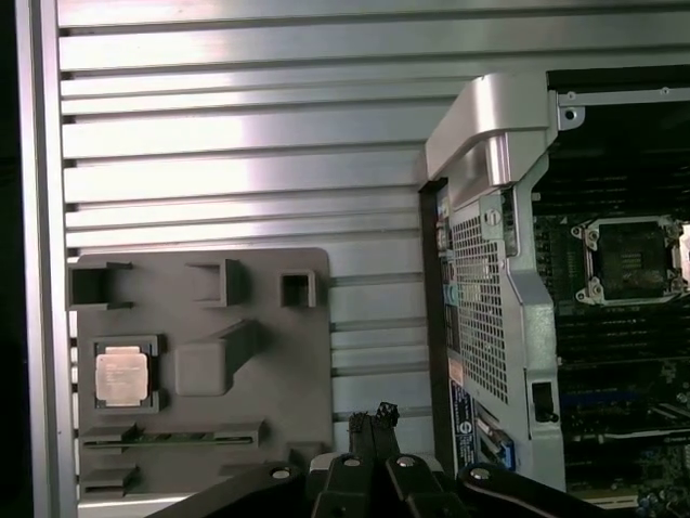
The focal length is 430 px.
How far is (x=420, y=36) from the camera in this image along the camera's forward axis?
0.391m

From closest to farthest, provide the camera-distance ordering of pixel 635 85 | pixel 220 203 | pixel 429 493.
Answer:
pixel 429 493 → pixel 635 85 → pixel 220 203

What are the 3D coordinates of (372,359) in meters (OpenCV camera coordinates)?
(0.024, 0.089, 0.380)

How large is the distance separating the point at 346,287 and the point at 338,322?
31mm

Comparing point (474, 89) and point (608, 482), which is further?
point (608, 482)

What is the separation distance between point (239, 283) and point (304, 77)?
19.3 cm

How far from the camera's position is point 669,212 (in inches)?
14.52

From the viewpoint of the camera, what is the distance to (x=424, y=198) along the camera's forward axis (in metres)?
0.368

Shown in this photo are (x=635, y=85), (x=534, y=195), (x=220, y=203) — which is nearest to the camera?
(x=635, y=85)

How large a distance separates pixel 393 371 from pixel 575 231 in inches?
7.82

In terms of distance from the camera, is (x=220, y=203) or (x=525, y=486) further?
(x=220, y=203)

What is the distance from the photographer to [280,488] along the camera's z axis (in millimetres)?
103

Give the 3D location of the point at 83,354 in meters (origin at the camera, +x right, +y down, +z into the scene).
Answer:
(-0.227, 0.084, 0.369)

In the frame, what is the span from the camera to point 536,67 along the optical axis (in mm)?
392

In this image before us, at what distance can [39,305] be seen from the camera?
1.232 ft

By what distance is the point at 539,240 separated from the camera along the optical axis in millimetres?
367

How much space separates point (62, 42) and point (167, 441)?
0.365m

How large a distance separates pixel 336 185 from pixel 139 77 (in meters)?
0.203

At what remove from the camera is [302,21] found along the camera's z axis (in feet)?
1.278

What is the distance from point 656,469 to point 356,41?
1.500 feet

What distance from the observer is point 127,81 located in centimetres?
38.5

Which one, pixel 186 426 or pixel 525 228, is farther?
pixel 186 426

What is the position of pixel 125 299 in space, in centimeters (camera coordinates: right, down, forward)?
(-19.2, 3.6, 37.2)
